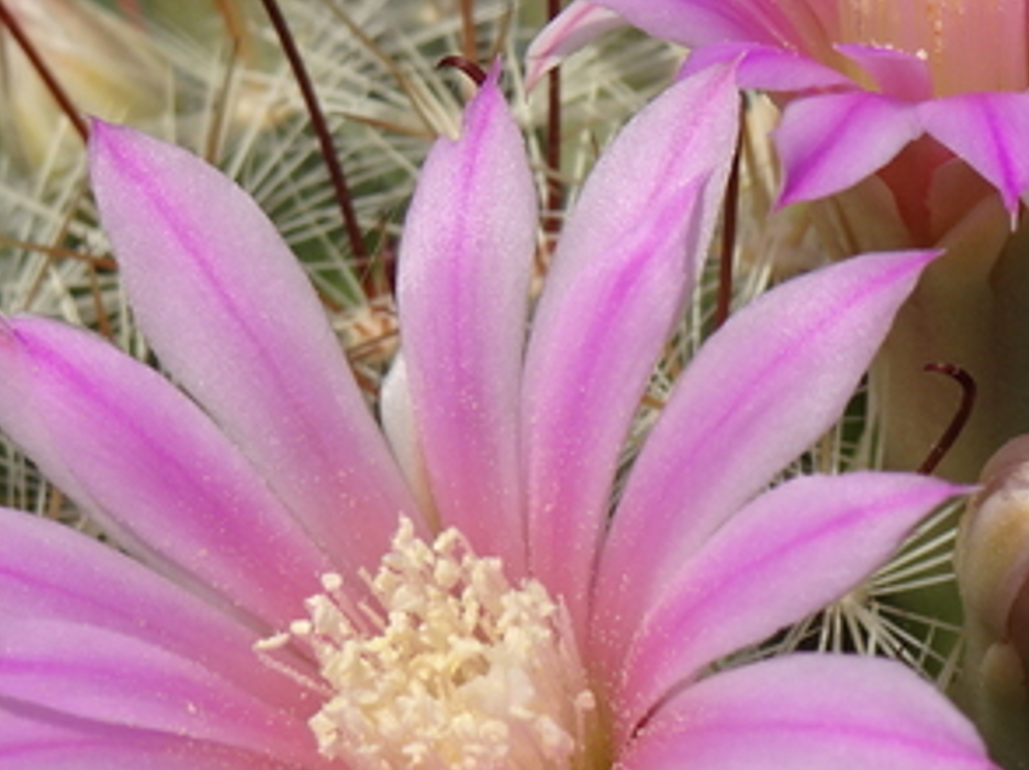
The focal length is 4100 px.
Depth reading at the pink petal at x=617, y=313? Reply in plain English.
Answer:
Close to 8 cm.
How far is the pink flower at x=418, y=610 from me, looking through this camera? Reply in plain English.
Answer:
Estimated at 8 cm.
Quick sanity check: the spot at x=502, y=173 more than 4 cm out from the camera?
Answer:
yes
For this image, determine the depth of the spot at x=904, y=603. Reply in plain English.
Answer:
Depth: 9 cm.
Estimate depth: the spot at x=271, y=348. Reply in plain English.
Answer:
It's about 8 cm away.
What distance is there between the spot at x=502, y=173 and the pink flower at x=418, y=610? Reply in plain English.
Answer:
Just about 1 cm.
